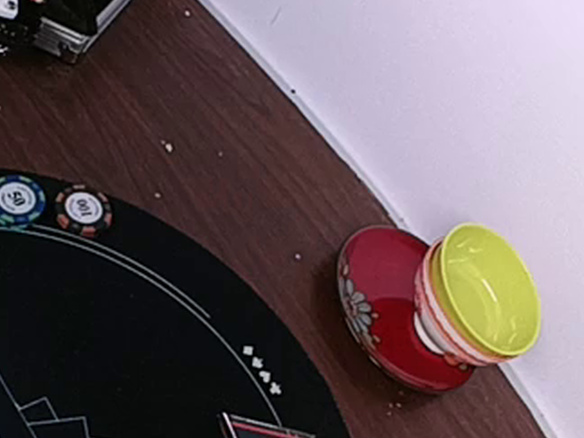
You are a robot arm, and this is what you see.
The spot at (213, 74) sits 0.588 m from the camera.
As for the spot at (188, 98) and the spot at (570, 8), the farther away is the spot at (188, 98).
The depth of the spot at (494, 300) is 0.507 m.
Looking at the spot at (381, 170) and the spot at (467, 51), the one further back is the spot at (381, 170).
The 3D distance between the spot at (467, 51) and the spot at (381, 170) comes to 0.154 m.
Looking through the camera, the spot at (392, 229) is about 0.546 m away.
